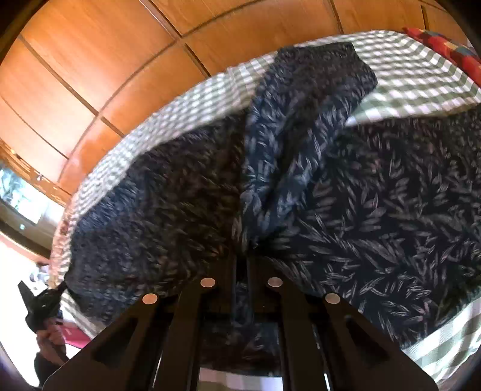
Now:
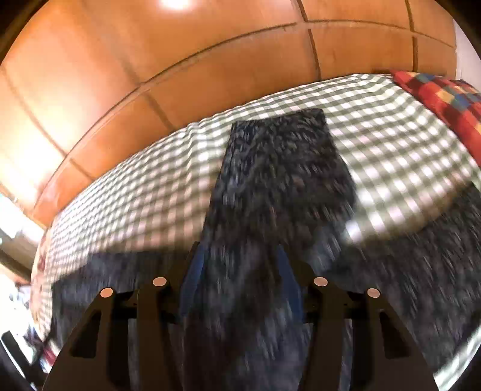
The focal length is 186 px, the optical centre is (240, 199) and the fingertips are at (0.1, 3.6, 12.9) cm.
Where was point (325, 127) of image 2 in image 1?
[353, 51]
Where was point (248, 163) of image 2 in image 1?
[293, 67]
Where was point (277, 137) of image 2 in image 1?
[315, 54]
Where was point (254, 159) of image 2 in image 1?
[298, 66]
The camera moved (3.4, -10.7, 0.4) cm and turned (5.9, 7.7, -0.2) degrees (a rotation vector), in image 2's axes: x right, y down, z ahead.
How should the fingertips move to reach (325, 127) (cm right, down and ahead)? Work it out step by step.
Match in image 1: (353, 51)
Lens distortion: too large to triangulate
Depth ~ 23.9 cm
Right of the camera ~ 12.6 cm
Down from the camera ~ -10.7 cm
From the fingertips = (right, down, depth) - fingertips = (12.6, -10.7, 23.9) - (0.1, 3.6, 12.9) = (12.5, -14.3, 11.0) cm
Between the fingers? no
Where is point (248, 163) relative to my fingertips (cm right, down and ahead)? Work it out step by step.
Match in image 1: (293, 67)
Lens distortion: too large to triangulate
Depth ~ 24.1 cm
Right of the camera = (x - centre x) * depth / focal length = (248 - 240) * 24.1 / 186 = 1.0 cm
Down from the camera = (y - centre y) * depth / focal length = (163 - 199) * 24.1 / 186 = -4.7 cm
From the fingertips = (right, down, depth) - fingertips = (1.0, -4.7, 24.1) - (0.1, 3.6, 12.9) = (0.9, -8.3, 11.2) cm
Between the fingers? no
